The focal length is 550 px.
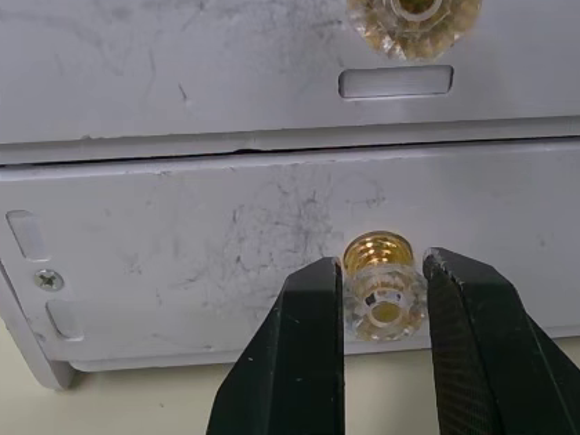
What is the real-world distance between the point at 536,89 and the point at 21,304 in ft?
0.37

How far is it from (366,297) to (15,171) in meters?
0.07

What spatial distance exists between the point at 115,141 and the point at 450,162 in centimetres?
6.1

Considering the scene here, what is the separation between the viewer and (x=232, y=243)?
0.11 meters

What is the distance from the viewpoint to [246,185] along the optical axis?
0.338 ft

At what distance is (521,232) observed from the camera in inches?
4.24

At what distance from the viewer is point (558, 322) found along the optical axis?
0.12m

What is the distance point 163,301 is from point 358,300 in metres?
0.05

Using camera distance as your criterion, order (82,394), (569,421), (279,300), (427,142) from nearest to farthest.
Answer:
(569,421), (279,300), (427,142), (82,394)

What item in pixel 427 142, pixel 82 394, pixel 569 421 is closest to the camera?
pixel 569 421

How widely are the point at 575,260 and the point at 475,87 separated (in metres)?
0.05

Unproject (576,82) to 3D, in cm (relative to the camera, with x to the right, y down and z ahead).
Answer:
(4.9, -2.3, 9.0)

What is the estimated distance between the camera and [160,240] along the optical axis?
111 millimetres

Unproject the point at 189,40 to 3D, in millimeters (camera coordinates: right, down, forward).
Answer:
(-16, -29, 90)

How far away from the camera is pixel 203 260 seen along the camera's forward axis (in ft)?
0.37

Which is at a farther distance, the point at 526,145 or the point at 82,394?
the point at 82,394

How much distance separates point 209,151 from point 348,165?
2.6 cm

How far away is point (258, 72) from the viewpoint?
3.63 inches

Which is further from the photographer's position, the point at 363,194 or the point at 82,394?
the point at 82,394

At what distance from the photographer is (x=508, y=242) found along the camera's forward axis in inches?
4.29

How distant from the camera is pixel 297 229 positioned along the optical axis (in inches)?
4.26

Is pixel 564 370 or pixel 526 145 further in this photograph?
pixel 526 145

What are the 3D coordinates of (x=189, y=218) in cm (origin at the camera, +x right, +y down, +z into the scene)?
(-1.9, 0.0, 10.7)
